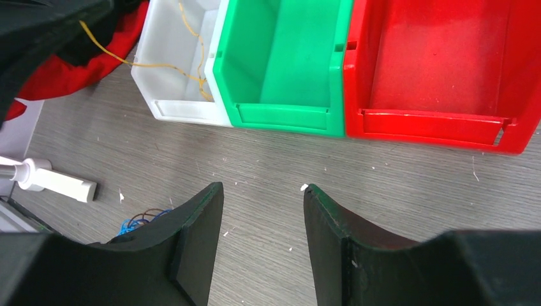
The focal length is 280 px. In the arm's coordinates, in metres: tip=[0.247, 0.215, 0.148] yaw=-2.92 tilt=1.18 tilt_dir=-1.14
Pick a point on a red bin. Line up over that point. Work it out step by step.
Red bin: pixel (442, 60)
Going straight down, the gripper lands at: (327, 206)
Offset right in the image ≈ 0.114 m
Offset up in the image ≈ 0.122 m
Image right, in the arm's axes = (cos(yaw), sin(yaw)) = (cos(-2.92), sin(-2.92)) = (-0.976, -0.220)
Image up, in the arm's axes = (-sin(yaw), cos(yaw)) = (0.220, -0.976)
Move = offset right × image right + offset up × image up = 0.114 × (-0.976, -0.220) + 0.122 × (0.220, -0.976) = (-0.084, -0.144) m
Goal = tip + move = (0.247, 0.215) + (-0.084, -0.144) = (0.163, 0.071) m
Length of the move = √((-0.084)² + (-0.144)²) = 0.167 m
Lined up already (within 0.02 m)? 0.167 ≥ 0.02, so no
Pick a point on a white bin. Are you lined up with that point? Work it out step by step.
White bin: pixel (170, 46)
Going straight down, the gripper lands at: (327, 206)
Offset right in the image ≈ -0.174 m
Offset up in the image ≈ 0.203 m
Image right, in the arm's axes = (cos(yaw), sin(yaw)) = (cos(-2.92), sin(-2.92)) = (-0.976, -0.220)
Image up, in the arm's axes = (-sin(yaw), cos(yaw)) = (0.220, -0.976)
Move = offset right × image right + offset up × image up = -0.174 × (-0.976, -0.220) + 0.203 × (0.220, -0.976) = (0.214, -0.160) m
Goal = tip + move = (0.247, 0.215) + (0.214, -0.160) = (0.461, 0.055) m
Length of the move = √(0.214² + (-0.160)²) = 0.267 m
Lined up (within 0.02 m)? 0.267 ≥ 0.02, so no
